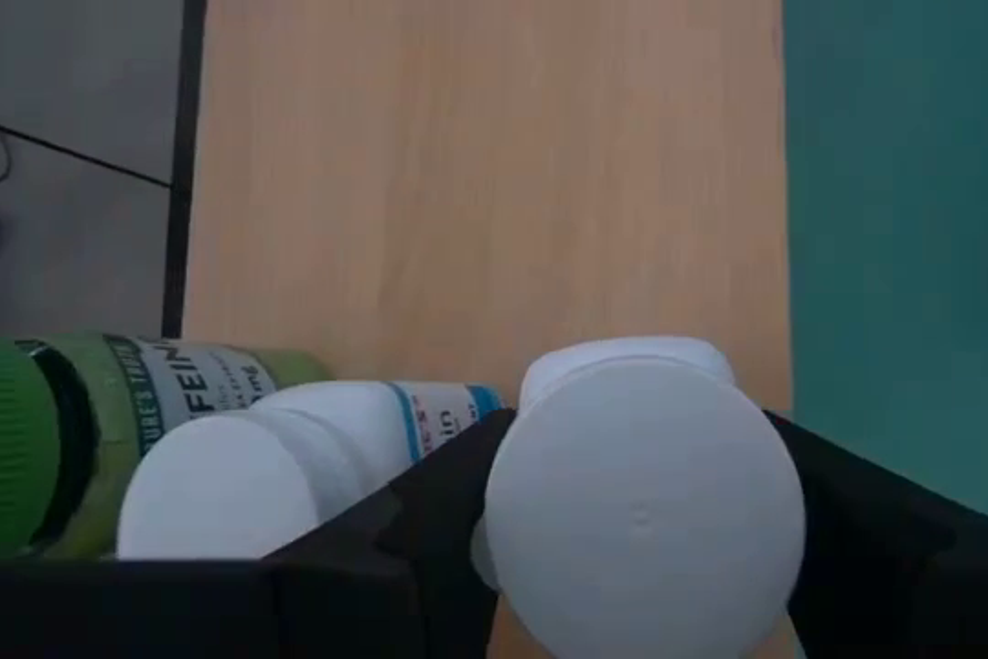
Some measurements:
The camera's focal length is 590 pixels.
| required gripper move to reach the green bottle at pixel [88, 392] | Left by 10.1 cm, up by 0.8 cm, forward by 0.2 cm |
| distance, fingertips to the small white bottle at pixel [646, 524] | 3.9 cm |
